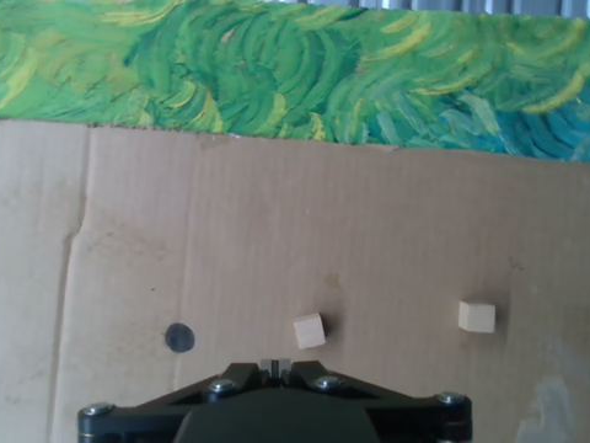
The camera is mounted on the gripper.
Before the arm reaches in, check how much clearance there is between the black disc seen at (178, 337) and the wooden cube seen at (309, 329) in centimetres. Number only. 8
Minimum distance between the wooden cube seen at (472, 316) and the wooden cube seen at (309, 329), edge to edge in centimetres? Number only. 10
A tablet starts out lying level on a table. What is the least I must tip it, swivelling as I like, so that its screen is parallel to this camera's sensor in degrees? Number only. 2
